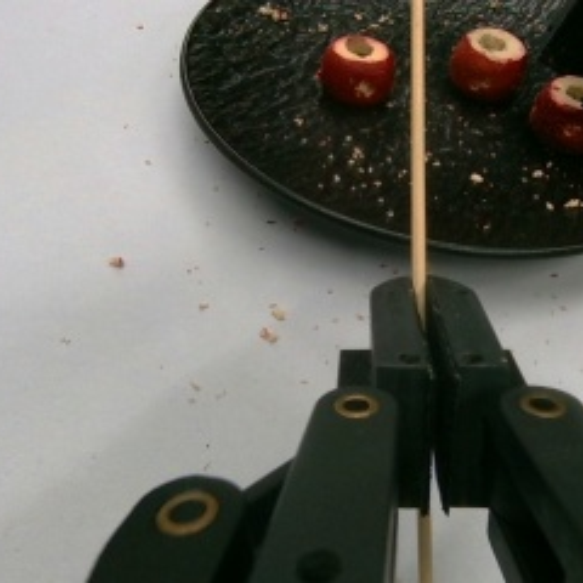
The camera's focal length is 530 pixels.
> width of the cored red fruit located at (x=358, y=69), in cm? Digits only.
3
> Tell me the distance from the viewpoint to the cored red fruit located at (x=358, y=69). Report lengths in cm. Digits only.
20
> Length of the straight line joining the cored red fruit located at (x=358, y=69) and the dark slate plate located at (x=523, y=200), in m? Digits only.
0.08
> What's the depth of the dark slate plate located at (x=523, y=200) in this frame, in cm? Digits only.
18
